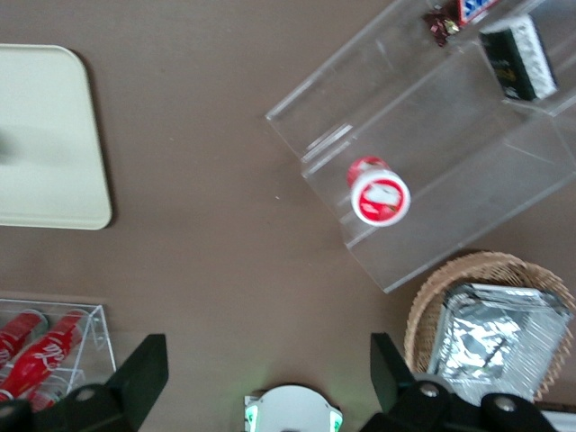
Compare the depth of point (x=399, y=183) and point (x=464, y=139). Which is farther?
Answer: Point (x=464, y=139)
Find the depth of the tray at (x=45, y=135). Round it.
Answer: Around 20 inches
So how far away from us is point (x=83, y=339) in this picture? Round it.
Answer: Around 24 inches
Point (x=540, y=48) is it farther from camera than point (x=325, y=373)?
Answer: No
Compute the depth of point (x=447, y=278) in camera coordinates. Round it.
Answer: Around 20 inches
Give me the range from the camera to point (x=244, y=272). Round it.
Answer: Around 23 inches
